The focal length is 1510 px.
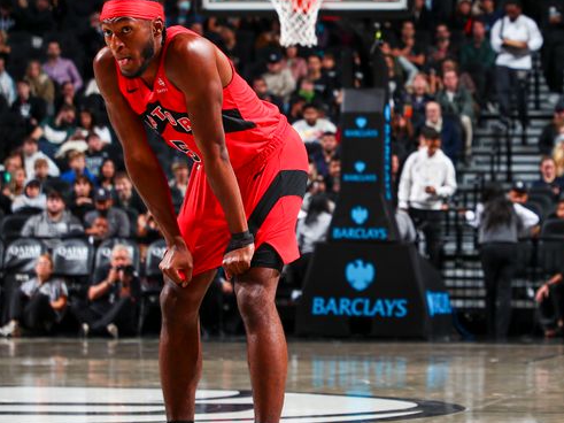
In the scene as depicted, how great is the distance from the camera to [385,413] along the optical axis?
7694mm

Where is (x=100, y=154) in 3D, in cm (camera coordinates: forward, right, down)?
(1943, -232, -73)

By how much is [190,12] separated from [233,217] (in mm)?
17518

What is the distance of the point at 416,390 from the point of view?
9.20 metres

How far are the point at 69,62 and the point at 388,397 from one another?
14.1m

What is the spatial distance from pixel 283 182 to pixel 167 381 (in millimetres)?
842

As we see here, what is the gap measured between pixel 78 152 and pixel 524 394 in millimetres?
11091

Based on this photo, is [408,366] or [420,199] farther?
[420,199]

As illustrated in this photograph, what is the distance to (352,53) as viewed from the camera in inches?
627

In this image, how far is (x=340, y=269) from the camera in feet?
50.1

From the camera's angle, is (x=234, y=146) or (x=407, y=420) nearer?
(x=234, y=146)

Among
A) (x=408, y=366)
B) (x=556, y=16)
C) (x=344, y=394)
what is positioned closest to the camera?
(x=344, y=394)

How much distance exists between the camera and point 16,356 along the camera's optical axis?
40.7ft

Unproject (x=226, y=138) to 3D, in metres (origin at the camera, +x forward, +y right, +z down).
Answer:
(5.48, -0.20, -0.26)

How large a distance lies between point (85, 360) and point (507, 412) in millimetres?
5051

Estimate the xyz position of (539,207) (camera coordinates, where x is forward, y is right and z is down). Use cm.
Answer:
(1690, 289, -5)

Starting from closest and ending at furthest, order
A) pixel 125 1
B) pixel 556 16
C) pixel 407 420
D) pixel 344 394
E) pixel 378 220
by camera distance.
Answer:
1. pixel 125 1
2. pixel 407 420
3. pixel 344 394
4. pixel 378 220
5. pixel 556 16

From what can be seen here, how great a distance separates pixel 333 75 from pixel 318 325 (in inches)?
246

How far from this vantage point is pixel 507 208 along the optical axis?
15.9 m

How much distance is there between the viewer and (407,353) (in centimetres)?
1288

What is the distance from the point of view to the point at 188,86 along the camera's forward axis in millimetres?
5162

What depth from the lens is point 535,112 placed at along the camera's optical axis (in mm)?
21092

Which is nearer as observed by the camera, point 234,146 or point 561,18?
point 234,146
